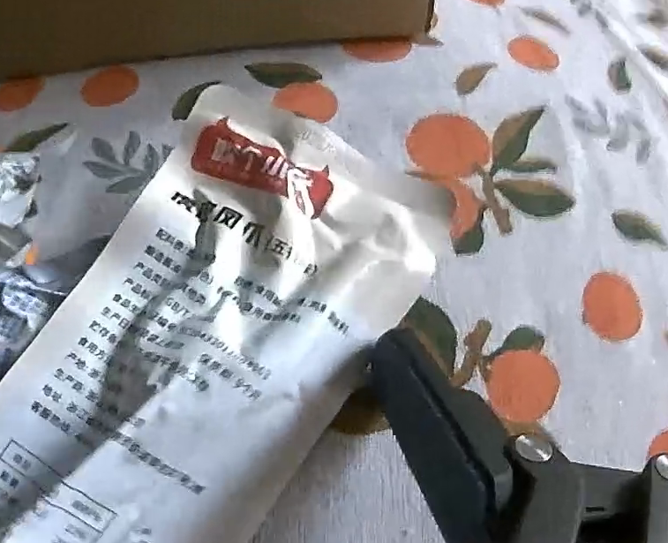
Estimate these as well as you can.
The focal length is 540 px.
Input: please estimate depth for the spot at pixel (551,104)
(Unit: m) No need to be exact. Number only.
Output: 0.17
Input: What's the as-the-crow-flies distance from the spot at pixel (551,104) to the spot at pixel (93,456), in m? No need to be exact. Number only.
Output: 0.17
Input: Work out which of the spot at pixel (394,358) and the spot at pixel (241,46) is closer to the camera.
Output: spot at pixel (394,358)
Input: How far from the spot at pixel (241,46) is the spot at pixel (394,358), in m? No need to be exact. Number only.
Output: 0.12
Input: Is it the case that the spot at pixel (93,456) is closer to the camera than the spot at pixel (432,290)?
Output: Yes
Input: Find the distance between the spot at pixel (72,475) and the camera. (Unit: m) No need to be exact. Number only.
Output: 0.10
Input: Estimate depth: the spot at pixel (464,312). (Unit: m) No need to be exact. Number only.
Output: 0.14
